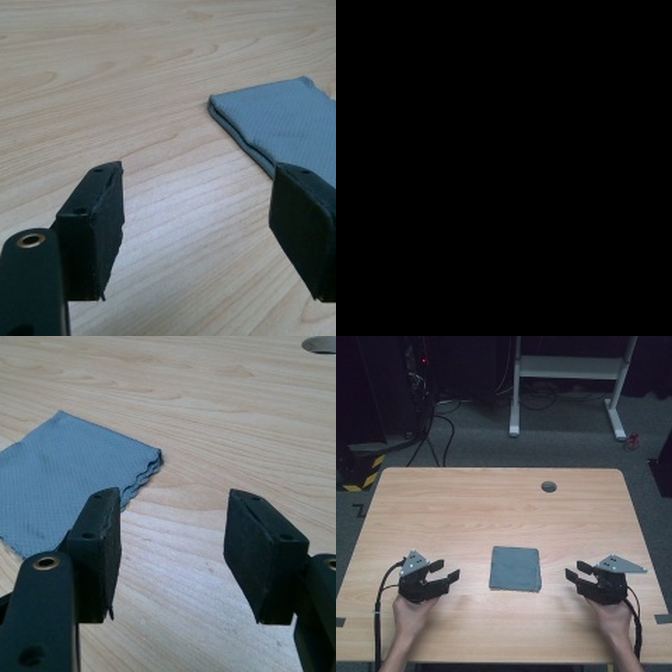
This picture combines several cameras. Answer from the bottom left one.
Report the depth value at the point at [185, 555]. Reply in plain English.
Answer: The camera sees the point at [185, 555] at a depth of 173 millimeters.
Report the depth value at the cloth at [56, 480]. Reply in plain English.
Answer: The camera sees the cloth at [56, 480] at a depth of 221 millimeters.
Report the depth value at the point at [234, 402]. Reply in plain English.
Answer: The camera sees the point at [234, 402] at a depth of 275 millimeters.
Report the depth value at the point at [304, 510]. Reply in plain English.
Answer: The camera sees the point at [304, 510] at a depth of 187 millimeters.
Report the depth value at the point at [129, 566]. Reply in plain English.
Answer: The camera sees the point at [129, 566] at a depth of 172 millimeters.
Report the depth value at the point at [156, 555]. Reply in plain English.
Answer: The camera sees the point at [156, 555] at a depth of 175 millimeters.
